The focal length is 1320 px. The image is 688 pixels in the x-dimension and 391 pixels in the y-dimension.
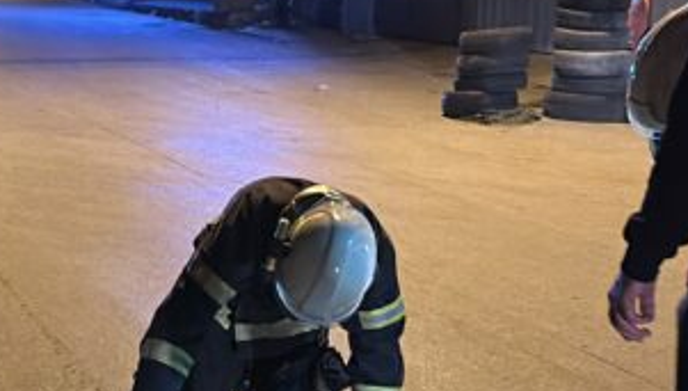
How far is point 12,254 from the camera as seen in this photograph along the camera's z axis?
6.92 m

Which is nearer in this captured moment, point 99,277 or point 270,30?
point 99,277

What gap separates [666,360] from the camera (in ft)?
18.2

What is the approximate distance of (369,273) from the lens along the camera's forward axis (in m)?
3.56

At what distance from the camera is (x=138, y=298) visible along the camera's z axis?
20.1 feet

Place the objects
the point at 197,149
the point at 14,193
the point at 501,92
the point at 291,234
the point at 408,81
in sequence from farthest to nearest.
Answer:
1. the point at 408,81
2. the point at 501,92
3. the point at 197,149
4. the point at 14,193
5. the point at 291,234

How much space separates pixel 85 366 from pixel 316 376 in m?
1.56

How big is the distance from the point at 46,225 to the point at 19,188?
3.86ft

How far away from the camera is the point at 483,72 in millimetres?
12547

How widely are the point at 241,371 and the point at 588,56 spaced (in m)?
8.99

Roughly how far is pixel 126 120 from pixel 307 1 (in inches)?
492

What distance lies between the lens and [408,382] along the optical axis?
5136 millimetres

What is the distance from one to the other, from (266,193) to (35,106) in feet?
31.1

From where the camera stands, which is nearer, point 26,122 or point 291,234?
point 291,234

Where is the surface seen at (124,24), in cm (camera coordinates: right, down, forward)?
(-401, -315, 2391)

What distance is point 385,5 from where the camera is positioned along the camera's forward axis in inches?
852

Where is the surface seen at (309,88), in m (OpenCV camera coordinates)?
(-0.39, -1.21, 14.91)

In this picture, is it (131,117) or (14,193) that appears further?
(131,117)

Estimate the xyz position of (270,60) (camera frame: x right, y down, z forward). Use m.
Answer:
(-0.99, -1.82, 17.86)

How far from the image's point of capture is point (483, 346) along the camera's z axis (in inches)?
222

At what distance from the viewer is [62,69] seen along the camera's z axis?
16.1 meters

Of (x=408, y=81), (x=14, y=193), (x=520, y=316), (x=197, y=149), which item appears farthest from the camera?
(x=408, y=81)

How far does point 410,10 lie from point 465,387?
53.4ft
